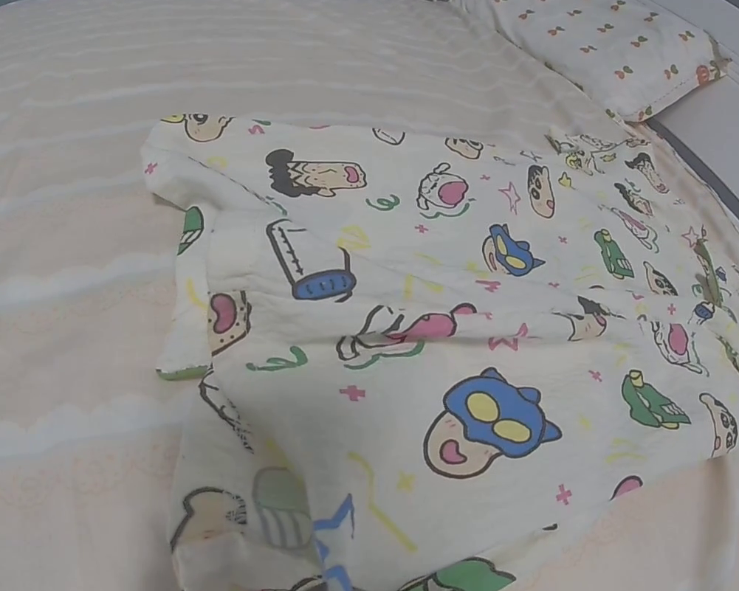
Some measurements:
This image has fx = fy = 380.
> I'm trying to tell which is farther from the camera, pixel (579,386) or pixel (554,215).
pixel (554,215)
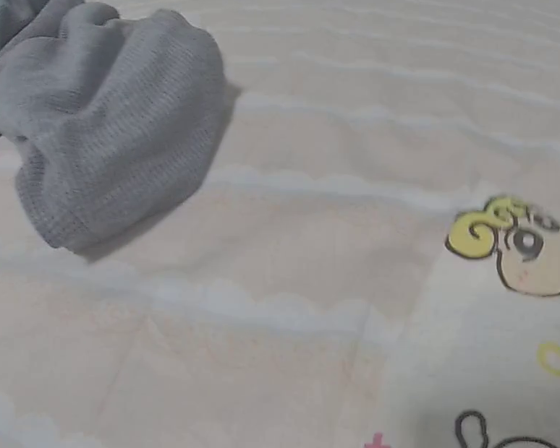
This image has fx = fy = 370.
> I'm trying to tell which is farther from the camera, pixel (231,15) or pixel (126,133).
pixel (231,15)
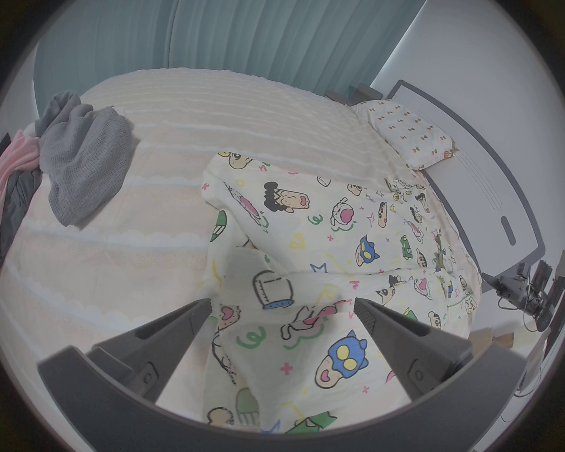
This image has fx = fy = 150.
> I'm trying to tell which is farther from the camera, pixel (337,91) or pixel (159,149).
pixel (337,91)
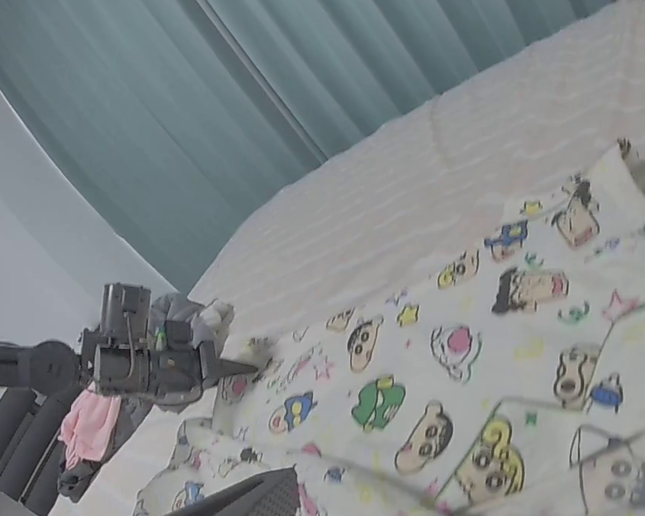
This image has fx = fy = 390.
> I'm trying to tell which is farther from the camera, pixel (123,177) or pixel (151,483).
pixel (123,177)
